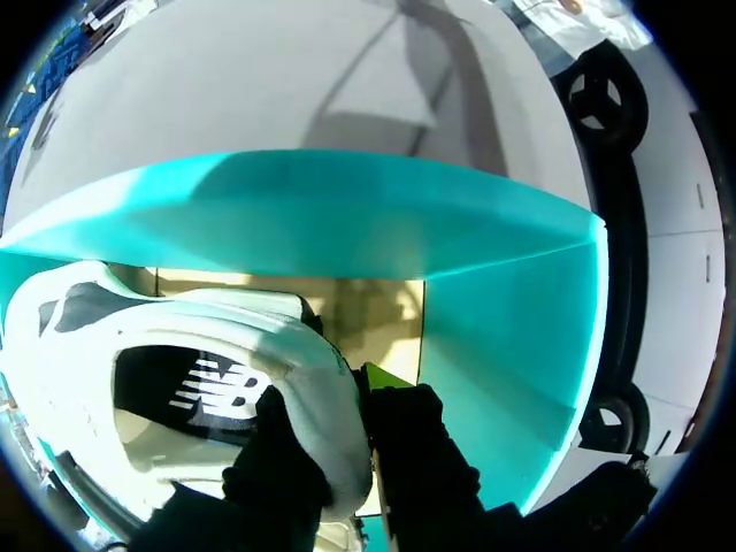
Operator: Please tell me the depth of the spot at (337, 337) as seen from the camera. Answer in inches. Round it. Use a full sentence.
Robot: The spot at (337, 337) appears at a camera distance of 7 in.
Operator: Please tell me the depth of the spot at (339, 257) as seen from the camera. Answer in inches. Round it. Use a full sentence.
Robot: The spot at (339, 257) appears at a camera distance of 4 in.
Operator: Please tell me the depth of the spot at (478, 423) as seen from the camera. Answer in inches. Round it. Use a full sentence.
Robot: The spot at (478, 423) appears at a camera distance of 4 in.
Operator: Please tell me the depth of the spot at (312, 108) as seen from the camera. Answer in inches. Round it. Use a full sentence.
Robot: The spot at (312, 108) appears at a camera distance of 7 in.
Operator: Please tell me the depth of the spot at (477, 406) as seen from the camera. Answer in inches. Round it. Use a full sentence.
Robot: The spot at (477, 406) appears at a camera distance of 4 in.
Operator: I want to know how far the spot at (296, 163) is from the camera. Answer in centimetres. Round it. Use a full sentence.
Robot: Looking through the camera, the spot at (296, 163) is about 3 cm away.
